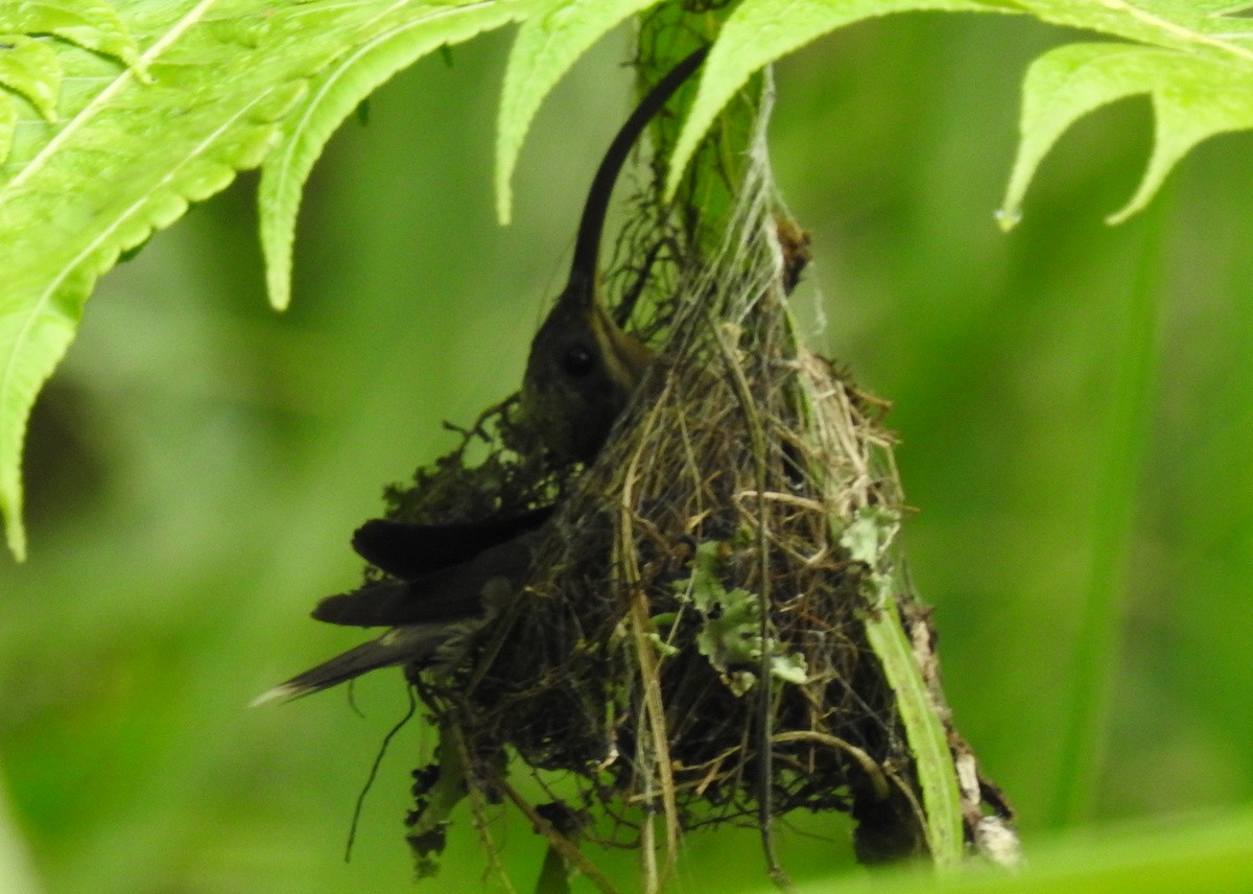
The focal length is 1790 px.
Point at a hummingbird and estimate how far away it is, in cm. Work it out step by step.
Pixel: (559, 419)
Edge pixels: (303, 695), (704, 53)
Apparent size = √((704 - 303)² + (695 - 53)²) = 757 px
Actual size ≈ 9.3 cm
Depth = focal length × actual size / apparent size = 1790 × 9.3 / 757 = 22.0 cm
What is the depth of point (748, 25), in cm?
15.6
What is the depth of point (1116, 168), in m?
0.290
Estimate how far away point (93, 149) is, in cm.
16.6
